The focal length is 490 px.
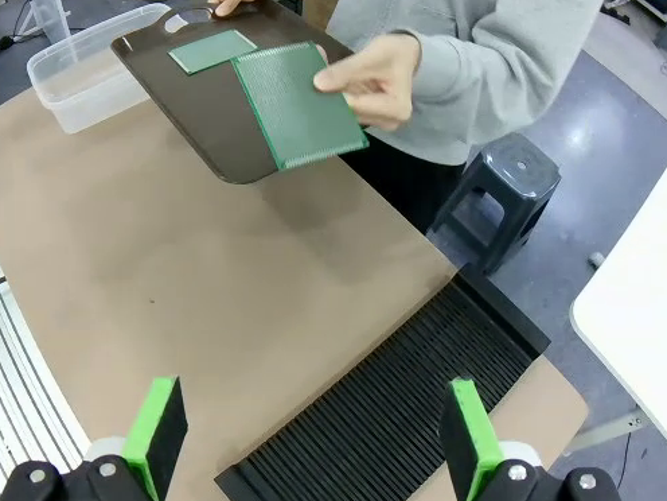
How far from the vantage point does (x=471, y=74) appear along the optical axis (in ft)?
1.673

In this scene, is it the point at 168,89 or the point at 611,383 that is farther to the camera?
the point at 611,383

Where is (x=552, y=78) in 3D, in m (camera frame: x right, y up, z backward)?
(0.288, 0.223, -0.560)

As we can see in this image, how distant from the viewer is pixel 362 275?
28.97 inches

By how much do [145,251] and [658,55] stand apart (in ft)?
13.151

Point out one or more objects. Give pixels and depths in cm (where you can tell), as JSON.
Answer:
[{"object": "black slotted rack", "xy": [394, 411], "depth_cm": 61.6}, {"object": "clear box", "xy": [89, 70]}]

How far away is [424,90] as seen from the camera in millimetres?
509

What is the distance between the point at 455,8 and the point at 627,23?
12.295 ft

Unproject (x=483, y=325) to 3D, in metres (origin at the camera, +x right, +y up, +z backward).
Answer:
(0.226, -0.111, -0.696)

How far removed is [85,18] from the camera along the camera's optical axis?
2319 millimetres

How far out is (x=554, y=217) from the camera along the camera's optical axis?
197.9 centimetres

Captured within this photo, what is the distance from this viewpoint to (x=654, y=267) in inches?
32.38

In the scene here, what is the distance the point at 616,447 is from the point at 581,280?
71.2cm

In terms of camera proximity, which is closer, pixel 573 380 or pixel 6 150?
pixel 6 150

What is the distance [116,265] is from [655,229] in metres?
1.049

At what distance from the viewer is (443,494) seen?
0.570 m

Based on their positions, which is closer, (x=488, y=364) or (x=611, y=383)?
(x=488, y=364)

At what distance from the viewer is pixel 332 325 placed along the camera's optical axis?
2.261ft
